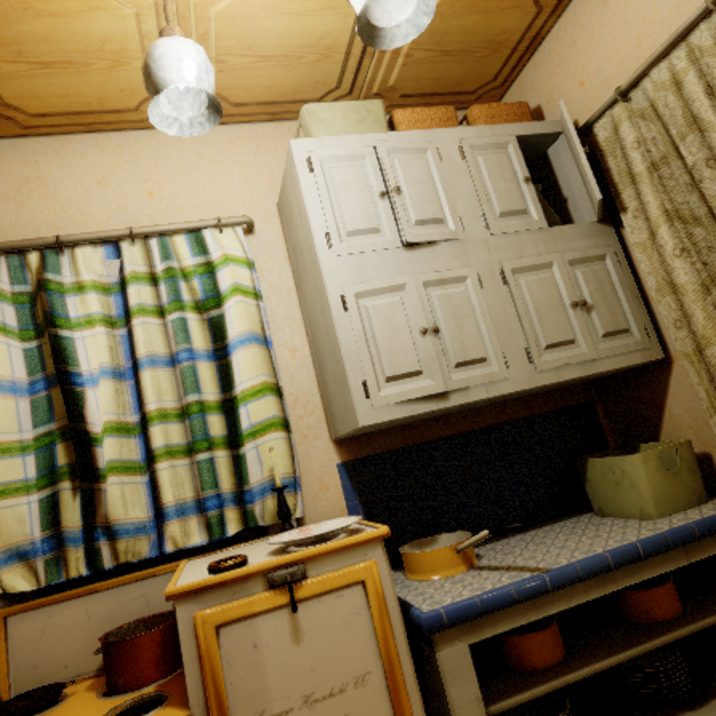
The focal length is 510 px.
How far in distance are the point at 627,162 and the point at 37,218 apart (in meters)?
2.39

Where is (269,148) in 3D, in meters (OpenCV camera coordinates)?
(-0.43, -1.02, 2.42)

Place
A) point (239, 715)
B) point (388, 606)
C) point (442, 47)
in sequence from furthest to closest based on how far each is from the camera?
1. point (442, 47)
2. point (388, 606)
3. point (239, 715)

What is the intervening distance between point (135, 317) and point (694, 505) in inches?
87.2

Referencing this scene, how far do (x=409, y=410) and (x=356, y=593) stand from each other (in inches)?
23.7

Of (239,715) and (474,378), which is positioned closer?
(239,715)

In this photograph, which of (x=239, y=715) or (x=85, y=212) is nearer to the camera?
(x=239, y=715)

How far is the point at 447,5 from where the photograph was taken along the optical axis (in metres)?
2.05

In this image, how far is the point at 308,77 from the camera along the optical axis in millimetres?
2238

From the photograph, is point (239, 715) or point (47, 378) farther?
point (47, 378)

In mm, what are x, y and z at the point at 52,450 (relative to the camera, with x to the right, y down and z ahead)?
(-1128, 338, 1852)

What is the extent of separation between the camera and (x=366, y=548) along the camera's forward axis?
4.84 feet

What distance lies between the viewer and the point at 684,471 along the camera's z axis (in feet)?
6.41

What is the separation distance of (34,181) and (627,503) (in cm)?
272

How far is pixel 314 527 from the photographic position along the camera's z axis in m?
1.71

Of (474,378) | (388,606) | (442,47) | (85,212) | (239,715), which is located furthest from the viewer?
(442,47)

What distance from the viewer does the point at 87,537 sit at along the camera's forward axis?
1.78 meters

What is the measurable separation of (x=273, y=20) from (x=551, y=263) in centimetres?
144

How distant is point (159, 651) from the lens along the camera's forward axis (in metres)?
1.56

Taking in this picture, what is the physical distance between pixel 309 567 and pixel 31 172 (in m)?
1.99

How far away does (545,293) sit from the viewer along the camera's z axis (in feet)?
6.59

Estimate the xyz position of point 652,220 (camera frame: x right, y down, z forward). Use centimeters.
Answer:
(109, -52, 194)

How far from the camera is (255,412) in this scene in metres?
1.99
